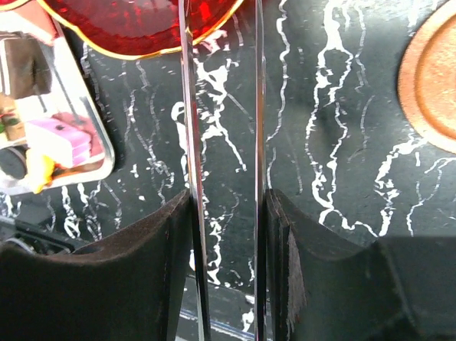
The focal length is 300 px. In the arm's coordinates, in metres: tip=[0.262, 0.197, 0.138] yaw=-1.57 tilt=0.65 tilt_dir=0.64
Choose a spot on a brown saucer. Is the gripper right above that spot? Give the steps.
Brown saucer: pixel (445, 69)
Spot straight below the gripper: (292, 132)
Offset right in the image ~ 0.099 m
Offset up in the image ~ 0.056 m
Image right, in the arm's axes = (cos(yaw), sin(yaw)) = (cos(-1.57), sin(-1.57)) = (0.001, -1.000)
Image up, in the arm's axes = (-sin(yaw), cos(yaw)) = (1.000, 0.001)
Move = offset right * image right + offset up * image up = 0.099 * (0.001, -1.000) + 0.056 * (1.000, 0.001) = (0.056, -0.099) m
Target = tip + move = (0.262, 0.197) + (0.056, -0.099) = (0.318, 0.098) m
Distance to move = sqrt(0.056**2 + (-0.099)**2) = 0.114 m
Lined up (within 0.02 m)? 0.114 >= 0.02, so no
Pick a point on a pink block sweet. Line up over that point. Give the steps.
Pink block sweet: pixel (65, 144)
Spot straight below the gripper: (292, 132)
Offset right in the image ~ -0.238 m
Offset up in the image ~ -0.032 m
Image right, in the arm's axes = (cos(yaw), sin(yaw)) = (cos(-1.57), sin(-1.57)) = (0.001, -1.000)
Image up, in the arm's axes = (-sin(yaw), cos(yaw)) = (1.000, 0.001)
Move = offset right * image right + offset up * image up = -0.238 * (0.001, -1.000) + (-0.032) * (1.000, 0.001) = (-0.032, 0.238) m
Target = tip + move = (0.262, 0.197) + (-0.032, 0.238) = (0.230, 0.435) m
Distance to move = sqrt((-0.032)**2 + 0.238**2) = 0.240 m
Already lined up (within 0.02 m)? 0.240 >= 0.02, so no
